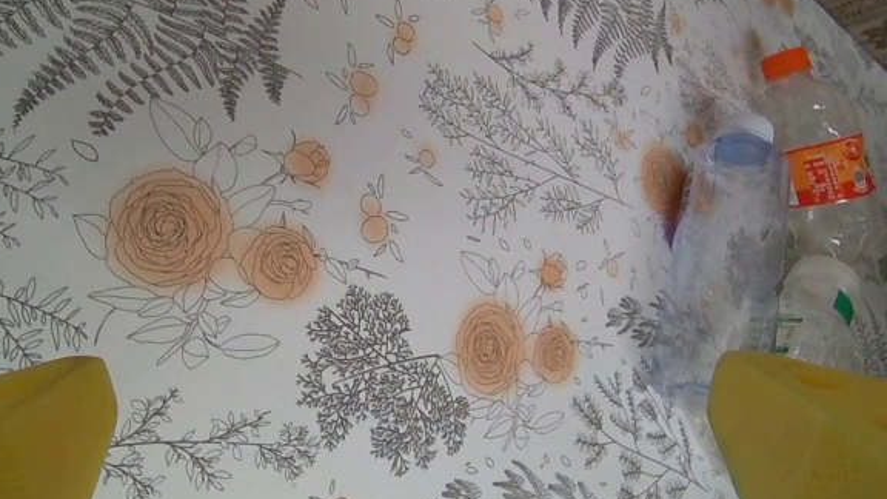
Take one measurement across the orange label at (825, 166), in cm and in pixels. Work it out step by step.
Physical size: about 4.1 cm
Endpoints: (820, 143), (834, 202)
Apparent size = sqrt((834 - 820)^2 + (202 - 143)^2) = 61 px
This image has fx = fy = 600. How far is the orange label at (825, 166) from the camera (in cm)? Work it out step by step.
Depth = focal length * physical size / apparent size = 600 * 4.1 / 61 = 40.3 cm
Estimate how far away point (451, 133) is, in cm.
27.8
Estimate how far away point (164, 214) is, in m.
0.20
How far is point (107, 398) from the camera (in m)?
0.09
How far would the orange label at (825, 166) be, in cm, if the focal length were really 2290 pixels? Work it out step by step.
Depth = focal length * physical size / apparent size = 2290 * 4.1 / 61 = 153.9 cm
